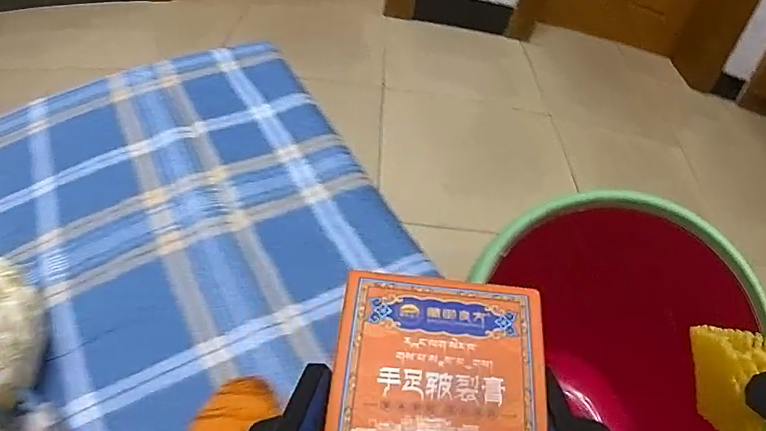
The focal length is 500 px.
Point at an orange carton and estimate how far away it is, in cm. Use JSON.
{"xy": [434, 428], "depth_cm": 9.1}
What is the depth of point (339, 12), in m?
1.588
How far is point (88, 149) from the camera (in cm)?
25.6
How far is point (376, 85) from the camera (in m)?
1.343
